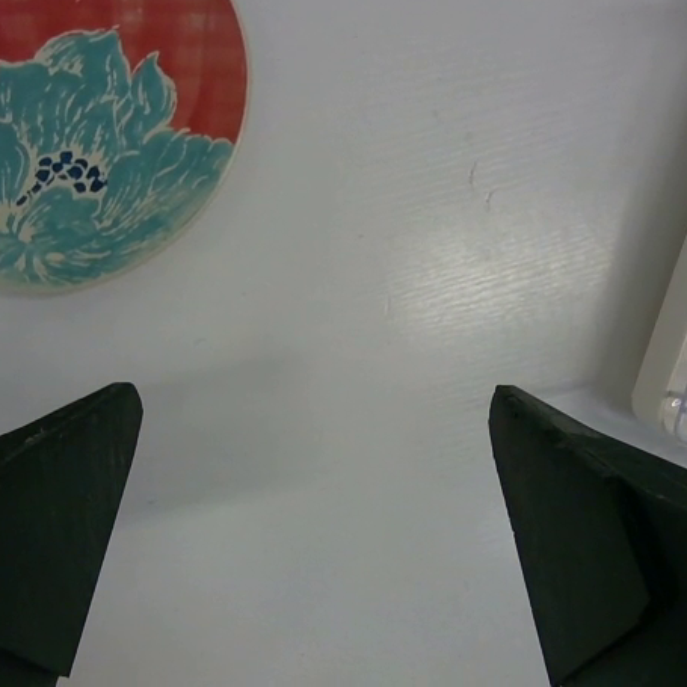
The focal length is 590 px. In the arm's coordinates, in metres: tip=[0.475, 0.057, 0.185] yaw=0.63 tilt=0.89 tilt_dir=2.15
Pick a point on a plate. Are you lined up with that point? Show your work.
Plate: pixel (47, 113)
Spot straight below the gripper: (308, 362)
Gap right in the picture ~ -0.136 m
Gap up in the picture ~ 0.133 m
Picture right, in the arm's axes = (cos(yaw), sin(yaw)) = (cos(0.63), sin(0.63)) = (0.808, 0.589)
Picture up, in the arm's axes = (-sin(yaw), cos(yaw)) = (-0.589, 0.808)
Move = gap right * picture right + gap up * picture up = -0.136 * (0.808, 0.589) + 0.133 * (-0.589, 0.808) = (-0.188, 0.027) m
Goal = tip + move = (0.475, 0.057) + (-0.188, 0.027) = (0.287, 0.084) m
Distance to move = sqrt((-0.188)**2 + 0.027**2) = 0.190 m
Lined up (within 0.02 m)? 0.190 >= 0.02, so no
